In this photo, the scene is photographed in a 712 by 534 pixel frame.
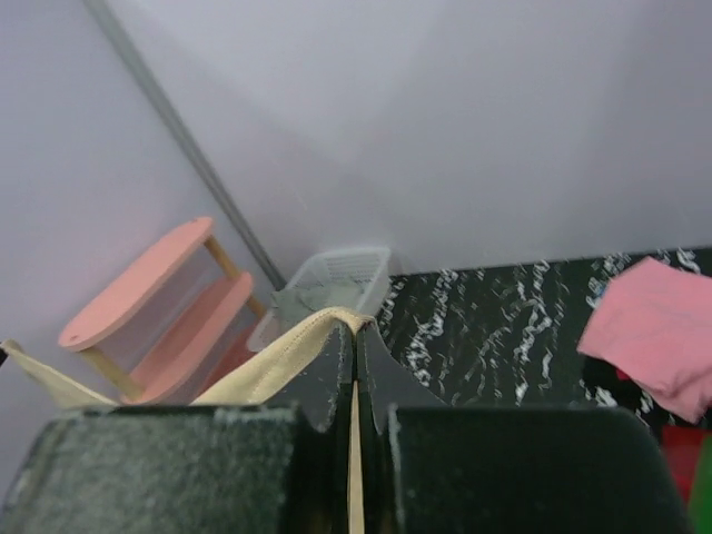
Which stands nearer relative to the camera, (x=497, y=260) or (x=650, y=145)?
(x=650, y=145)

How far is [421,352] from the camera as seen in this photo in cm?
89.6

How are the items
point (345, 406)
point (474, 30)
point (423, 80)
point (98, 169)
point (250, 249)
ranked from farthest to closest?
1. point (250, 249)
2. point (98, 169)
3. point (423, 80)
4. point (474, 30)
5. point (345, 406)

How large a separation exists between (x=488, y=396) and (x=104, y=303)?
2.382 ft

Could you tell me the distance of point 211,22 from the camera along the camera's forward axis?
0.863 metres

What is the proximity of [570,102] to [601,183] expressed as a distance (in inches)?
6.59

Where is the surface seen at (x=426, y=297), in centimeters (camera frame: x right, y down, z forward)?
(15.5, 6.1, 102.6)

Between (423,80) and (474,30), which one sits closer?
(474,30)

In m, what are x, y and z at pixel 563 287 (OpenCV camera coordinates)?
(0.408, 0.032, 0.872)

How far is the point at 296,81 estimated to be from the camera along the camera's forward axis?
2.890 ft

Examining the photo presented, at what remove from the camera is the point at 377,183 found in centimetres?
97.4

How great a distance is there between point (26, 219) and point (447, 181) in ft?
2.656

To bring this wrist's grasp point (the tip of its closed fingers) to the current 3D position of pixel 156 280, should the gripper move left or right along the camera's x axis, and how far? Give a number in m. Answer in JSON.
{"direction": "left", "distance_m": 0.374}

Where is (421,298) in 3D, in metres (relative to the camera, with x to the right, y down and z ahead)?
(0.143, 0.063, 1.030)

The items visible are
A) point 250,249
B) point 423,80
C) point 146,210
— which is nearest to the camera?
point 423,80

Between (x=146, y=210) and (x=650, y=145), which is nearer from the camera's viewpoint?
(x=650, y=145)

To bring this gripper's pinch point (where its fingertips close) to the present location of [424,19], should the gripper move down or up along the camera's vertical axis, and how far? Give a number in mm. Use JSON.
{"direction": "up", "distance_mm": 442}

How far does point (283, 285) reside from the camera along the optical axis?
1.334 meters

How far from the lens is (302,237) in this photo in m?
1.185

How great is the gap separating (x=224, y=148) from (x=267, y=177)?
12.6 cm

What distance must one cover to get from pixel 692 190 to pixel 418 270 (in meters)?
0.580

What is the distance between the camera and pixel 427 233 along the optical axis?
1.022 meters

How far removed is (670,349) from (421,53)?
1.990ft

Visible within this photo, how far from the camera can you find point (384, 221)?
41.10 inches

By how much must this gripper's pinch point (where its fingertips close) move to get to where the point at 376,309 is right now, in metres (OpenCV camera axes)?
(0.040, 0.070, 0.880)

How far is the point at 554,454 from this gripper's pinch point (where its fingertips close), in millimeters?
118

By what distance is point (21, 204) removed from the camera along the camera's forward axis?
30.95 inches
